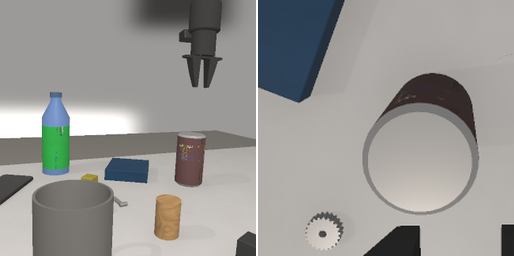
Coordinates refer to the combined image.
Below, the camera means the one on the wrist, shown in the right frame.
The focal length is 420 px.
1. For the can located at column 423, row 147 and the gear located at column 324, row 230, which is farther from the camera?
gear
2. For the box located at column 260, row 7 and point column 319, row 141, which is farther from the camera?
point column 319, row 141
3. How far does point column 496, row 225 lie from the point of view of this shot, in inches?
14.8
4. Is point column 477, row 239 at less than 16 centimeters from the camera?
No
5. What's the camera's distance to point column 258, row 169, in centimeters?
39.6
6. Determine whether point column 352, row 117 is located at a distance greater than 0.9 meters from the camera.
No
